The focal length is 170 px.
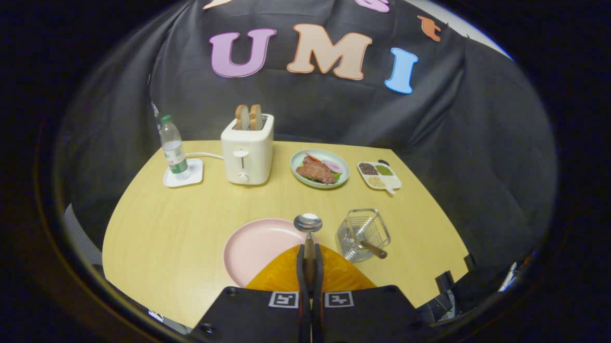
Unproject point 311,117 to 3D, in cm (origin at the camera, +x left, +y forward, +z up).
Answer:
(-2.7, 77.8, 29.7)

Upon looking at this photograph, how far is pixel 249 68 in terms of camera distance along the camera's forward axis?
0.58 m

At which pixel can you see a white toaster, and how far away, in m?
(246, 149), 0.393 m

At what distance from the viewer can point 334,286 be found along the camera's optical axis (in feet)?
0.24

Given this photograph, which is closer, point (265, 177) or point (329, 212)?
point (329, 212)

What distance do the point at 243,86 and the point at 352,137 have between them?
0.61 meters

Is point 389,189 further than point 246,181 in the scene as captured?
Yes

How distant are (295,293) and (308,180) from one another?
435 mm

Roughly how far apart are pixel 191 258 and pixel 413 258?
54.0 centimetres

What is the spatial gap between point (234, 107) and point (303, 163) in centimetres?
46.5

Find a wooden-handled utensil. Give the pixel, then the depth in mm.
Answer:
(373,249), 221 mm

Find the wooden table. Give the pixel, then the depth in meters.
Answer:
(183, 229), 0.312 meters

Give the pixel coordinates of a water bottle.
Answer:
(173, 150)

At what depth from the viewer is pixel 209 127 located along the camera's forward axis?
739 mm

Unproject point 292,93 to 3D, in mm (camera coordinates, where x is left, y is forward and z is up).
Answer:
(60, 695, 405)

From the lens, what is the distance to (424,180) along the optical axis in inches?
37.96

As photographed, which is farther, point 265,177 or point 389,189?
point 389,189

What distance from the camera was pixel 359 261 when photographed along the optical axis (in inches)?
12.09

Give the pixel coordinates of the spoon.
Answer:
(308, 224)

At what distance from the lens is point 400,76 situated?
0.63 meters

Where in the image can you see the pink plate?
[259, 248]

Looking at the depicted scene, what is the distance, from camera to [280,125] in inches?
31.24

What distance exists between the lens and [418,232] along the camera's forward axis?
40.0 cm
